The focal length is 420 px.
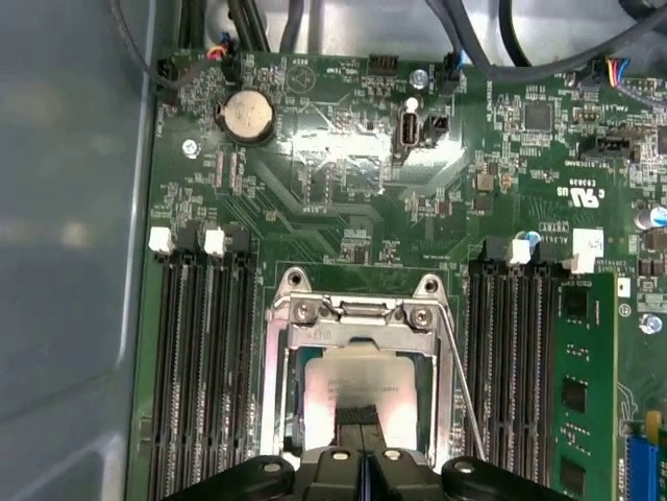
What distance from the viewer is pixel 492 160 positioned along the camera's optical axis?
17.5 centimetres

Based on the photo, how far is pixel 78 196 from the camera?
0.421 feet

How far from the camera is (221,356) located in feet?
0.54

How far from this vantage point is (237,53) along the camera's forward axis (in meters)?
0.16

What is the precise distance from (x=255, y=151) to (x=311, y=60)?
0.05m

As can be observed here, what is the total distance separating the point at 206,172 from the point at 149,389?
0.298 feet

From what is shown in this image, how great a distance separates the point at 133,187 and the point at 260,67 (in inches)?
2.86

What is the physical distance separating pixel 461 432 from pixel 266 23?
0.658 ft

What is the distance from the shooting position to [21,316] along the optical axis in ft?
0.35

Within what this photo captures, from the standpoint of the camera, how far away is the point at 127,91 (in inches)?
6.10

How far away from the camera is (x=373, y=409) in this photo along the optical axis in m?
0.15

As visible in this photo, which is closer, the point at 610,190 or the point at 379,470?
the point at 379,470

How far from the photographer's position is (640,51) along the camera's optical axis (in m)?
0.19

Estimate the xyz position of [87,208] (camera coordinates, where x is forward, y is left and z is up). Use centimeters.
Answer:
(13.3, 7.9, 1.5)

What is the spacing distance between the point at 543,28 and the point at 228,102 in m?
0.15

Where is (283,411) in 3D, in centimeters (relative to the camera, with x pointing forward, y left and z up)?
(16.1, 1.9, -6.1)

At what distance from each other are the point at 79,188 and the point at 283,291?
0.08 metres

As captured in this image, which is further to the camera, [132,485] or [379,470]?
[132,485]

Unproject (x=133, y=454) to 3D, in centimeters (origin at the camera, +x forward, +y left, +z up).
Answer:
(16.2, 7.8, -7.9)

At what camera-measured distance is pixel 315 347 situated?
0.533 feet
